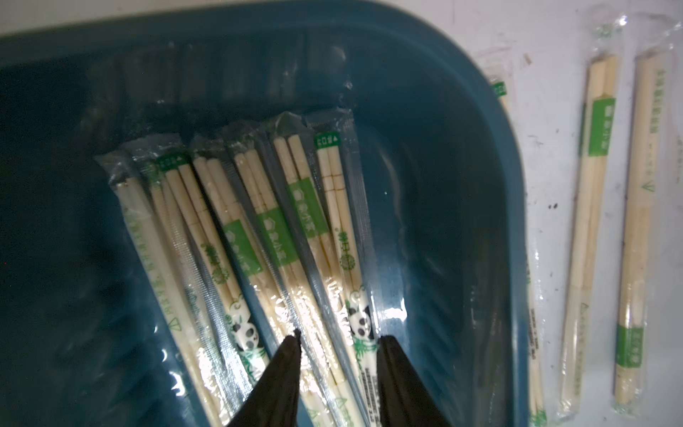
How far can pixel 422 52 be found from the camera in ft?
0.184

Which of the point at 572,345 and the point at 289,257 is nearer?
the point at 289,257

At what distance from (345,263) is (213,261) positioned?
64 mm

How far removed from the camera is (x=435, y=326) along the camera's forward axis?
0.115 meters

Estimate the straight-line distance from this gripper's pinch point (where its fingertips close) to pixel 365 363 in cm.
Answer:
4.3

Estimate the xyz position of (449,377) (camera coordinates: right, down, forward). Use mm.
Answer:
(50, 72, 110)

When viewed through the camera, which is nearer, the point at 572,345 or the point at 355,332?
the point at 355,332

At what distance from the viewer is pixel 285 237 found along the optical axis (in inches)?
4.51

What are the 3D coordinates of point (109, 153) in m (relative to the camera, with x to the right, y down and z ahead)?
(-0.095, -0.022, 0.098)

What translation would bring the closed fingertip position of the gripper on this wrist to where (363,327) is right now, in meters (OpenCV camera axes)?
(0.012, 0.005, 0.027)

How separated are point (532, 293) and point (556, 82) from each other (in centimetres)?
11.0

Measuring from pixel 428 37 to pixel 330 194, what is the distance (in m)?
0.069

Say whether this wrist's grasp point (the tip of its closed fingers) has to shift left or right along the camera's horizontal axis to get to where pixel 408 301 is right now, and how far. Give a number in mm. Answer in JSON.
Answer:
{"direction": "right", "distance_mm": 36}

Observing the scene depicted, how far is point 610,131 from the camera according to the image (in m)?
0.128

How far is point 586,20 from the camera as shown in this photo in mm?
119

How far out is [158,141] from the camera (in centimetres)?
10.3

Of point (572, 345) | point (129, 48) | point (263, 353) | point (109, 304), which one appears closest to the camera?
point (129, 48)

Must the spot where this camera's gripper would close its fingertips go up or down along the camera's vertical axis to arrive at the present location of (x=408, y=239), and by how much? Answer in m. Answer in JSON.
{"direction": "up", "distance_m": 0.037}

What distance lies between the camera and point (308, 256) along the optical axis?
11.8 cm

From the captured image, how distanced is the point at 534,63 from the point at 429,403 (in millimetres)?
150

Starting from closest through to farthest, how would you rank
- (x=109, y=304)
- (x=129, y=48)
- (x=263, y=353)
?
(x=129, y=48) < (x=109, y=304) < (x=263, y=353)

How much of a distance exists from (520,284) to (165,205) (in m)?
0.140

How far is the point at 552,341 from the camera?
0.491 feet

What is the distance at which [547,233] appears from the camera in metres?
0.137

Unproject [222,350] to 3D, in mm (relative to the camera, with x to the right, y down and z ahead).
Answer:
(-62, 68, 125)

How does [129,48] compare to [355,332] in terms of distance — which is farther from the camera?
[355,332]

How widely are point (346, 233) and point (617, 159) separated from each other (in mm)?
157
